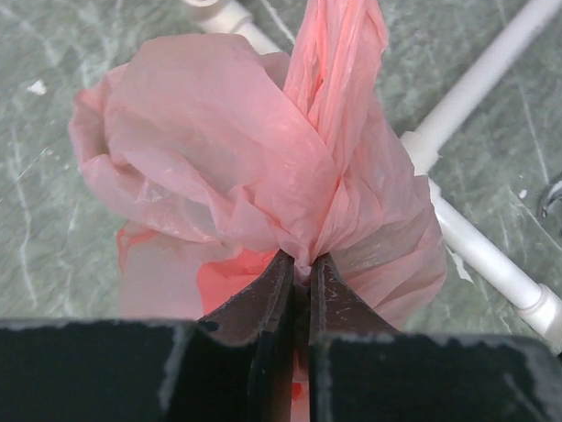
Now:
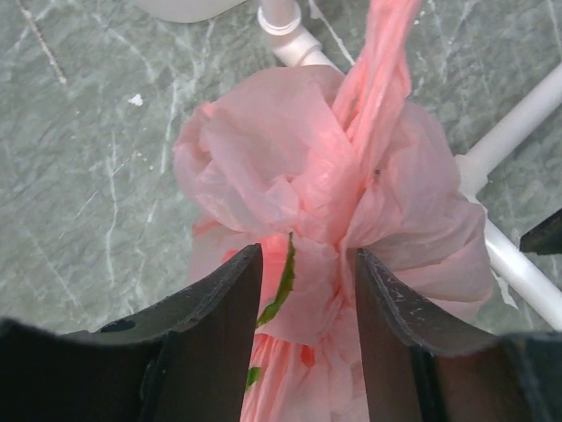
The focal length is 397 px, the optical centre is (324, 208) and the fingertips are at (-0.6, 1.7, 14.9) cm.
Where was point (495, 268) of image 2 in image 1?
[450, 245]
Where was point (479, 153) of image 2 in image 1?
[431, 127]
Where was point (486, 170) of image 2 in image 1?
[437, 145]
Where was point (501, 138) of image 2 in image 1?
[452, 109]
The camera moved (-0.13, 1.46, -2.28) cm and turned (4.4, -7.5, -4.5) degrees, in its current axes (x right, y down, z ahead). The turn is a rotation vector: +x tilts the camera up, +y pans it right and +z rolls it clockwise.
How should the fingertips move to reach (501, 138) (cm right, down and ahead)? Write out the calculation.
In image 1: (452, 109)
Lens distortion: small, but there's too little parallax to triangulate reliably
Estimated depth ≈ 32.2 cm
Right of the camera ≈ 14.5 cm
Down from the camera ≈ -5.8 cm
From the fingertips = (right, down, depth) - fingertips = (14.5, -5.8, 32.2) - (-0.6, 1.7, 14.9) = (15.1, -7.5, 17.3) cm
Would closing now pinch that exact spot? no
